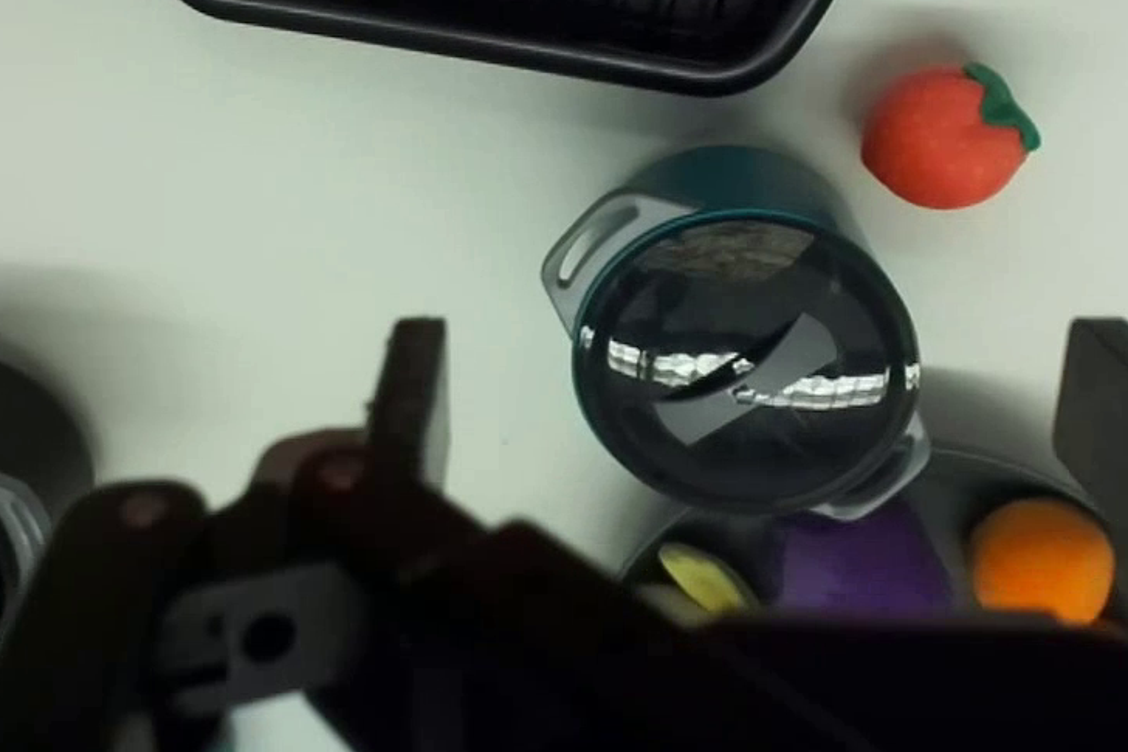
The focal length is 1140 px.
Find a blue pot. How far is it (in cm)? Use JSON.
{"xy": [733, 179], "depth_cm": 39.3}
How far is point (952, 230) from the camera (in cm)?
44.5
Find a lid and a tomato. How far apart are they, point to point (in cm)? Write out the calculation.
Lid: pixel (671, 458), depth ≈ 39.0 cm
Tomato: pixel (942, 138), depth ≈ 38.6 cm
Offset in the image plane ≈ 14.2 cm
Depth offset = 39.0 − 38.6 = 0.4 cm
Total distance = √(offset in the image plane² + depth offset²) = √(14.2² + 0.4²) = 14.2 cm
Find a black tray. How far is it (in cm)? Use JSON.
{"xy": [464, 41], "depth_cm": 40.8}
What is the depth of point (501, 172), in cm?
45.5
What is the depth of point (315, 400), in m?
0.507
